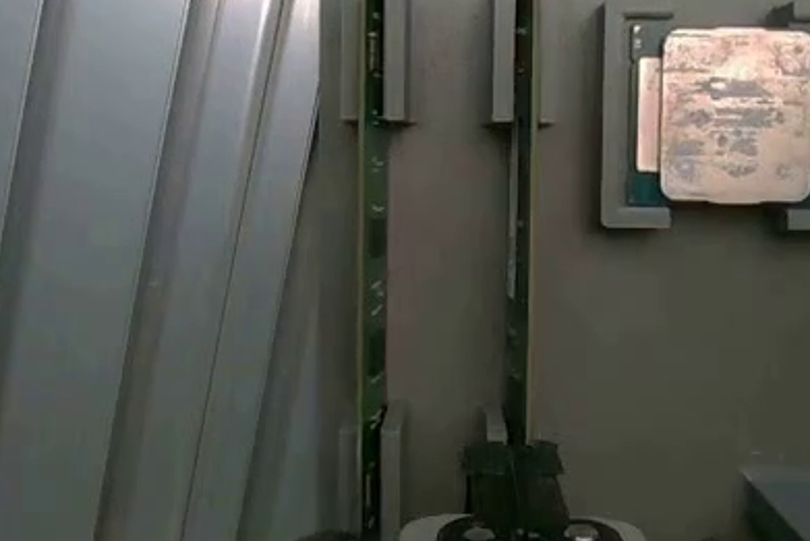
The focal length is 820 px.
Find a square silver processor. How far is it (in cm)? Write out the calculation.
Location: (746, 92)
Opposite edges: (746, 30), (746, 202)
Size in the image = 202 − 30 = 172 px
Physical size ≈ 4.3 cm
Distance = focal length × physical size / size in the image = 820 × 4.3 / 172 = 20.5 cm
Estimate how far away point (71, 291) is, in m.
0.223
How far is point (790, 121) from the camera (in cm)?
20.2
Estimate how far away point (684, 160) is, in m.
0.202
